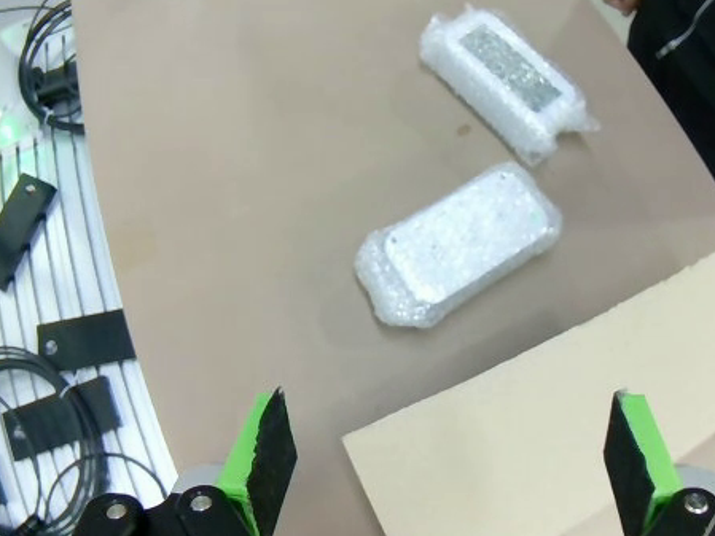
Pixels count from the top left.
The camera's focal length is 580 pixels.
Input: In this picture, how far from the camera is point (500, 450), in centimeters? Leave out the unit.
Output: 33.7
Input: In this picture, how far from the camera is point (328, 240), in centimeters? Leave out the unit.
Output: 50.9
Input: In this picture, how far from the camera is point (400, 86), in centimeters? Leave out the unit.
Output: 56.1
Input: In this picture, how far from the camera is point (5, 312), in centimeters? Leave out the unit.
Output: 63.0
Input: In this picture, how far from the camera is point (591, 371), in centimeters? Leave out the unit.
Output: 35.0
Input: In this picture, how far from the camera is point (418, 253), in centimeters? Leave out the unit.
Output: 44.9
